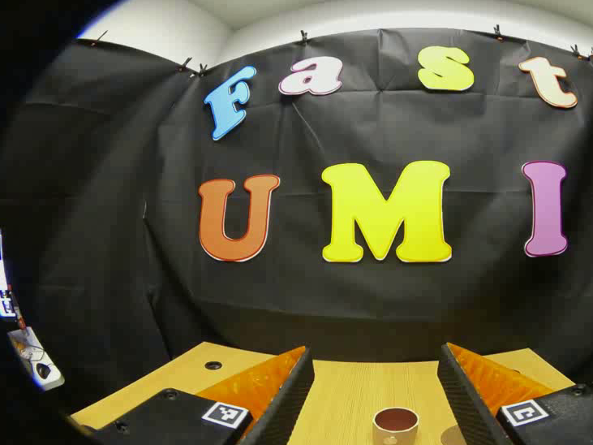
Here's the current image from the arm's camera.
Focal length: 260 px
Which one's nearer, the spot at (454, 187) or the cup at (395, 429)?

That would be the cup at (395, 429).

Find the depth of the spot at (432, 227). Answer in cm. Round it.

Somewhere near 63 cm.

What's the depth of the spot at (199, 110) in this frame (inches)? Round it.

Approximately 38 in.

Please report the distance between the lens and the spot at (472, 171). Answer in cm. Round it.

Somewhere near 61 cm.

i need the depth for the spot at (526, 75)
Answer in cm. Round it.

Looks like 55 cm.

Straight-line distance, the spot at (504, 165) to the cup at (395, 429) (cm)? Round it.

They're about 82 cm apart.

